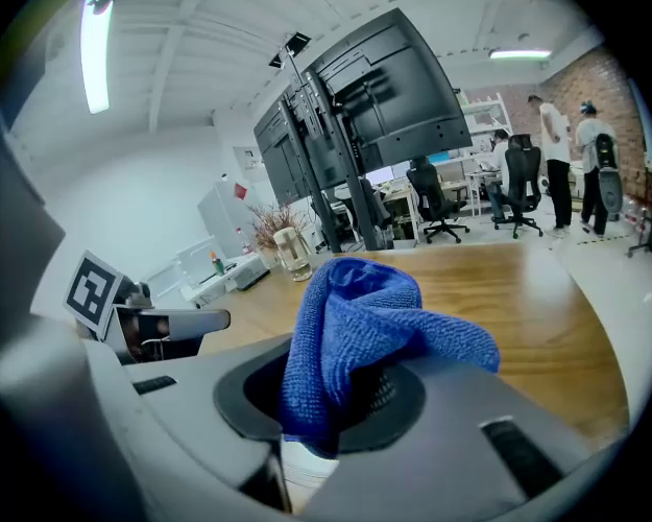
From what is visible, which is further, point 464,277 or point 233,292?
point 233,292

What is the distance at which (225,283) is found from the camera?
92.4 cm

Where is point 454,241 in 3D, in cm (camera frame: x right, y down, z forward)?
(156.2, -22.5, 159.1)

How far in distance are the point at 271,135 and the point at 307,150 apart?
0.306 m

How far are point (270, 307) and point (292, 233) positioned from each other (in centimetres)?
21.3

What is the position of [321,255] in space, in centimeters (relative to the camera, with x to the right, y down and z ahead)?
(-1.7, -2.3, 62.1)

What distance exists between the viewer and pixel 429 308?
0.214 m

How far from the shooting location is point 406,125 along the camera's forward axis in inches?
16.52

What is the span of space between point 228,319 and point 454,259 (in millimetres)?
425

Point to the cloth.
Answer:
(360, 314)

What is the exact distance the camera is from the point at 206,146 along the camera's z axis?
1.511 m

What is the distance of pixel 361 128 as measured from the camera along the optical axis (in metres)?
0.524

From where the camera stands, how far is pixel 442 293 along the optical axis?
0.742 feet

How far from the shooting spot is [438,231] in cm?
183.1

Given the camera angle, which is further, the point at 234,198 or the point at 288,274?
the point at 234,198

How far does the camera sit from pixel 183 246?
144.9 cm

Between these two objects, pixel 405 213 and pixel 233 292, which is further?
pixel 405 213

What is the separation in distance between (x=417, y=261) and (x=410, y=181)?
6.280ft
